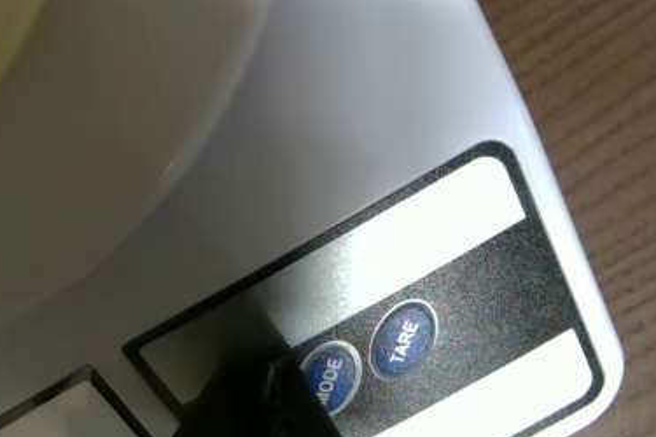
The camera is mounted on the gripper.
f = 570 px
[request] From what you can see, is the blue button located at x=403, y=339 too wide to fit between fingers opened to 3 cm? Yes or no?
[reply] No.
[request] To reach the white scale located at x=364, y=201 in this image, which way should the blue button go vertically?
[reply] Up.
